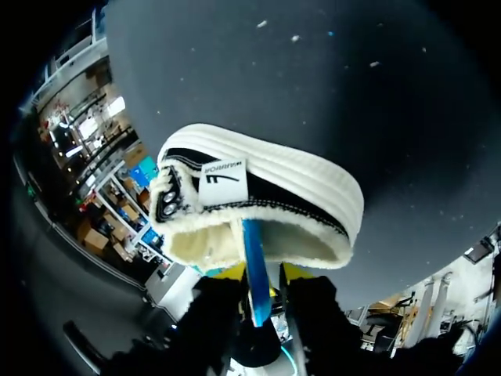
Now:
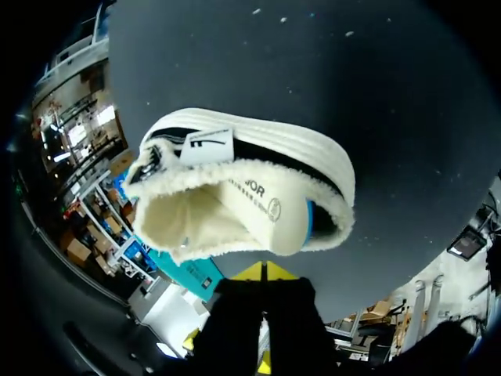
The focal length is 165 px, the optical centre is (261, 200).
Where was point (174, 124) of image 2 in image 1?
[188, 145]
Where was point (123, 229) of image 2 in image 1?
[140, 215]
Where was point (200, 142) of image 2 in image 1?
[215, 177]
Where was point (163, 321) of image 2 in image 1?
[178, 303]
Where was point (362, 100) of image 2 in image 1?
[377, 136]
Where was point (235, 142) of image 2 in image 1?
[248, 177]
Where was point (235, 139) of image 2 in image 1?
[248, 173]
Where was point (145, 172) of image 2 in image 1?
[167, 203]
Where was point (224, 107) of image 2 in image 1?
[236, 125]
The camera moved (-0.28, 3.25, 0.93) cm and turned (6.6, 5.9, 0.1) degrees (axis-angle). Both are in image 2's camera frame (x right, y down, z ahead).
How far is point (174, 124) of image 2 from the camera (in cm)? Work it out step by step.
Match in image 1: (188, 145)
Lens distortion: too large to triangulate
Estimated depth ~ 12.9 cm
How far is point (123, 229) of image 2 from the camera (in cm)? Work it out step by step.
Match in image 1: (140, 215)
Lens distortion: too large to triangulate
Estimated depth ~ 218.3 cm
